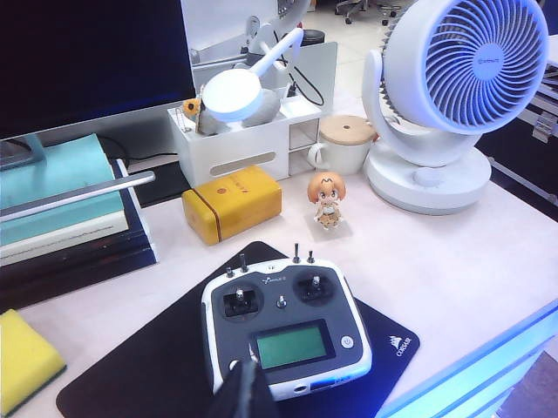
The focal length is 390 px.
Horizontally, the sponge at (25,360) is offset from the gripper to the left.
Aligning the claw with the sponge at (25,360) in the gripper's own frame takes 0.269 meters left and 0.264 meters down.
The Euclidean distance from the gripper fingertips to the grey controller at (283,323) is 0.347 meters.
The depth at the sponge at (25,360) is 0.420 meters.
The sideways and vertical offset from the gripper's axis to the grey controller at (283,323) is 0.004 meters right and 0.238 meters down.
